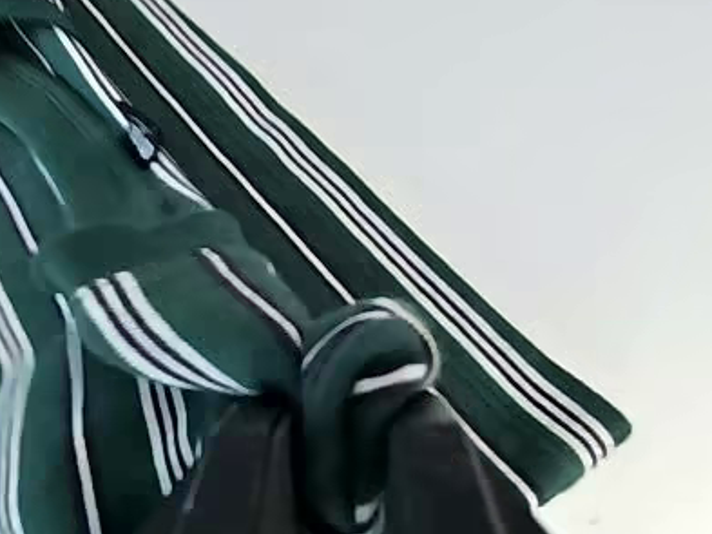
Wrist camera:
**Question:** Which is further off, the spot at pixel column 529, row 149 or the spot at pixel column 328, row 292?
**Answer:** The spot at pixel column 529, row 149 is more distant.

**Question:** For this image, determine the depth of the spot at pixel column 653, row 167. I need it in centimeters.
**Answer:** The spot at pixel column 653, row 167 sits about 20.0 centimetres away.

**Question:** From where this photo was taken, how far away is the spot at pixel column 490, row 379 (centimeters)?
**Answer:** I'd say 15.7 centimetres.

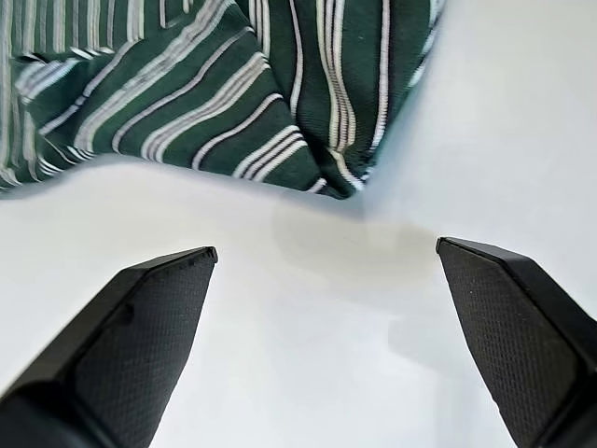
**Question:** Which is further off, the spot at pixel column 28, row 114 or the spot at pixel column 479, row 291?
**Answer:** The spot at pixel column 28, row 114 is more distant.

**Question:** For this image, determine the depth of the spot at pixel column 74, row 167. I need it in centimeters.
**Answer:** The spot at pixel column 74, row 167 sits about 20.5 centimetres away.

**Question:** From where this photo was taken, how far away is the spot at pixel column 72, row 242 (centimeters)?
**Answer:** I'd say 20.4 centimetres.

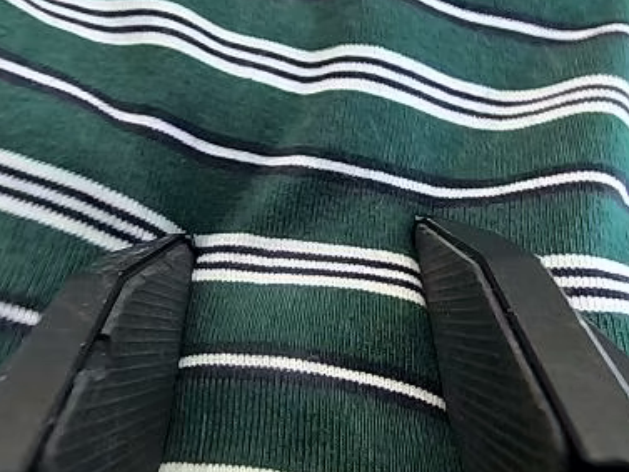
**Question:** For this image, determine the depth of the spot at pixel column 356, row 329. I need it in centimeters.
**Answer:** The spot at pixel column 356, row 329 sits about 9.2 centimetres away.

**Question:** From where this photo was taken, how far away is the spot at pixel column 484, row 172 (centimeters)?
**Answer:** I'd say 10.8 centimetres.

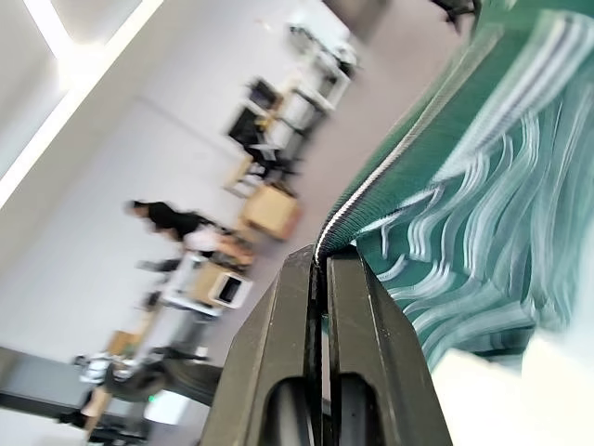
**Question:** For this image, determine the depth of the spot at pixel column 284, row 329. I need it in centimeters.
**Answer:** The spot at pixel column 284, row 329 sits about 6.2 centimetres away.

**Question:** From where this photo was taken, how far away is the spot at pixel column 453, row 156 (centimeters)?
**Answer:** I'd say 8.7 centimetres.

